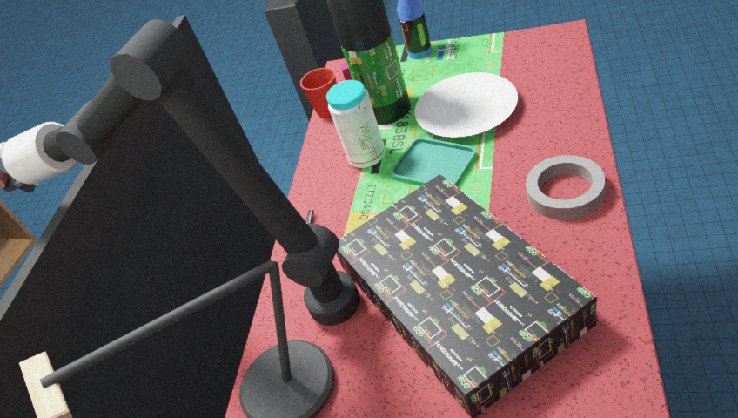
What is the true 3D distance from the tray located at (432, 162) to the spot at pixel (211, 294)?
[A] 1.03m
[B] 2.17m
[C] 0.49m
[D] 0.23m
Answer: C
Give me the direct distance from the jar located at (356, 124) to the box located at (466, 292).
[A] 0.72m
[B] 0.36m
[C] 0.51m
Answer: B
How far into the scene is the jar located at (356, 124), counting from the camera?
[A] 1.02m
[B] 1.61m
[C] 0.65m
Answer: A
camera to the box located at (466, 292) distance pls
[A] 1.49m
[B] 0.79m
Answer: B
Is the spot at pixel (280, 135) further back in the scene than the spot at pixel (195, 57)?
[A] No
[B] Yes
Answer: B
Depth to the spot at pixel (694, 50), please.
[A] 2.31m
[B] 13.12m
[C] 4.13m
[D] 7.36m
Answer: A
